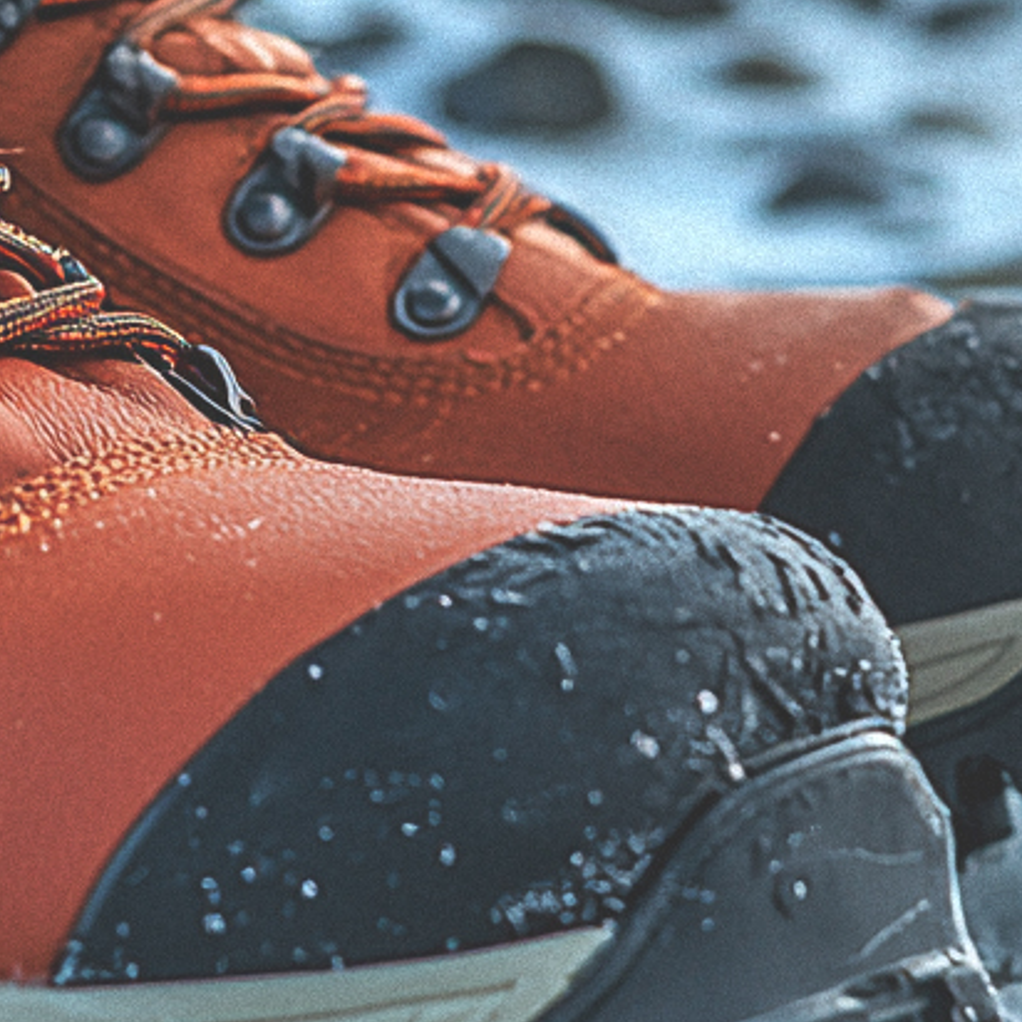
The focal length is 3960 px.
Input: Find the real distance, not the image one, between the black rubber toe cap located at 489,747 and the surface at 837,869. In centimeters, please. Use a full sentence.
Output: Going straight from the black rubber toe cap located at 489,747 to the surface at 837,869 covers 3.9 centimeters.
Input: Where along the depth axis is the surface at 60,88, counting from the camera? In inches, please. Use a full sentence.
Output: From where the picture was taken, the surface at 60,88 is about 23.6 inches away.
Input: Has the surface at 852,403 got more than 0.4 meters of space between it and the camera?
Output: yes
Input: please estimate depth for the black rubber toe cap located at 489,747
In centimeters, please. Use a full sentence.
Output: Seen from the camera, the black rubber toe cap located at 489,747 lies at a depth of 42.6 centimeters.
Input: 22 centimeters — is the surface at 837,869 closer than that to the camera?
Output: no
